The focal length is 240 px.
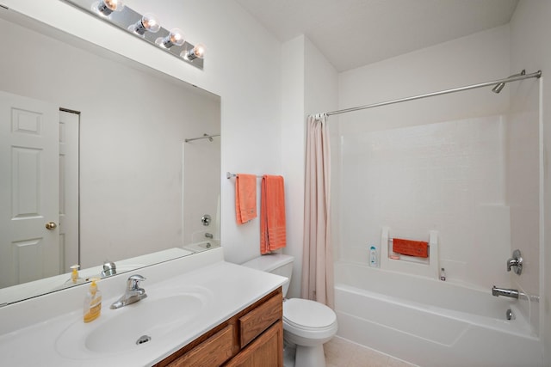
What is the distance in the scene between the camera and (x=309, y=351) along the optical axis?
1570 millimetres

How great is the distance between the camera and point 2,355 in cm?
69

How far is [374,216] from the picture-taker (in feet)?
8.51

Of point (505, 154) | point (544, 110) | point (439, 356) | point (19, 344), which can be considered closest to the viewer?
point (19, 344)

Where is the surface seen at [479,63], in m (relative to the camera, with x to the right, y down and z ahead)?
(1.86, -1.10, 2.15)

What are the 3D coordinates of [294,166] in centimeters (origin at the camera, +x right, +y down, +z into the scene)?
(18, -16, 220)

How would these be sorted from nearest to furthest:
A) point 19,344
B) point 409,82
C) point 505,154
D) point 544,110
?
point 19,344
point 544,110
point 505,154
point 409,82

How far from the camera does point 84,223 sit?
1027 millimetres

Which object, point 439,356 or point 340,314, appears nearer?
point 439,356

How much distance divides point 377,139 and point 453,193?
0.88 meters

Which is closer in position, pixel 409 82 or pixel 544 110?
pixel 544 110

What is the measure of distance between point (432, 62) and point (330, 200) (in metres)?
1.75

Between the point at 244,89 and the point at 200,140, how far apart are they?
2.03 ft

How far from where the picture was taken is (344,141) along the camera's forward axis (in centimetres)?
279

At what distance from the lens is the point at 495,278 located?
79.2 inches

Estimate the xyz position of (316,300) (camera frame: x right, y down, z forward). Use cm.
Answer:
(36, 102, 206)

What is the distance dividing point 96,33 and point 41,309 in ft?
3.78

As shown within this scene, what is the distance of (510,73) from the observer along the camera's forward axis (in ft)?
6.61

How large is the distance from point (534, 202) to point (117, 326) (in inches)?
93.6

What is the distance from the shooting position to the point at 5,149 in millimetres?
819

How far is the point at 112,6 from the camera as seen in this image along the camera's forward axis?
41.7 inches

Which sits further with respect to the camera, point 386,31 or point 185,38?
point 386,31

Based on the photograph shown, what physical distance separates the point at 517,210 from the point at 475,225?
1.19 feet
